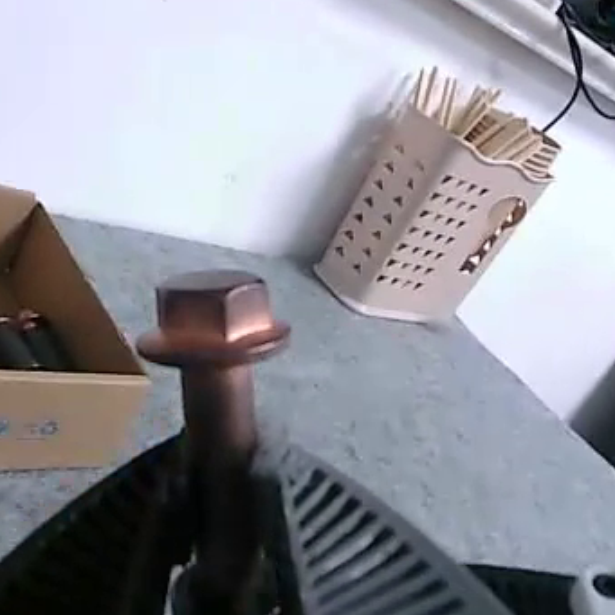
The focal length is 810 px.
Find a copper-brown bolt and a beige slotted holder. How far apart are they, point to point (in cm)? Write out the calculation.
Copper-brown bolt: pixel (217, 323), depth ≈ 11.3 cm
Beige slotted holder: pixel (437, 208), depth ≈ 65.4 cm
Offset in the image plane ≈ 18.5 cm
Depth offset = 65.4 − 11.3 = 54.1 cm
Distance = √(offset in the image plane² + depth offset²) = √(18.5² + 54.1²) = 57.2 cm
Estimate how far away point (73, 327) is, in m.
0.391
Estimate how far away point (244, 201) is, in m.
0.636
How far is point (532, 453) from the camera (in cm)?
61.9
